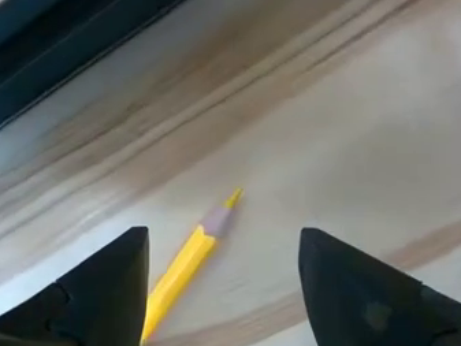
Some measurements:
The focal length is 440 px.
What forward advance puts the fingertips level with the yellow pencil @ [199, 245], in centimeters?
1.4 centimeters
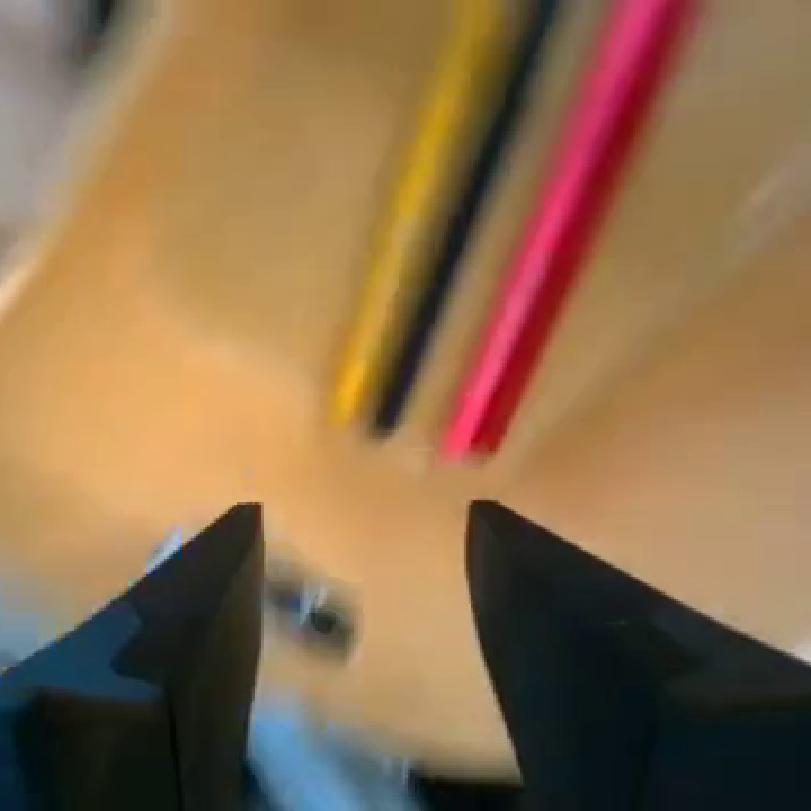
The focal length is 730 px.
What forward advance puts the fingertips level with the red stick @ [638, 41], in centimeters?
6.0 centimeters
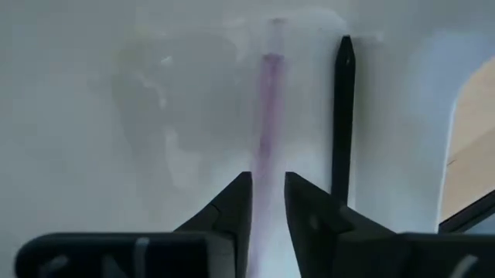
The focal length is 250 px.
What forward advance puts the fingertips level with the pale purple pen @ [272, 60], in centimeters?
3.5 centimeters
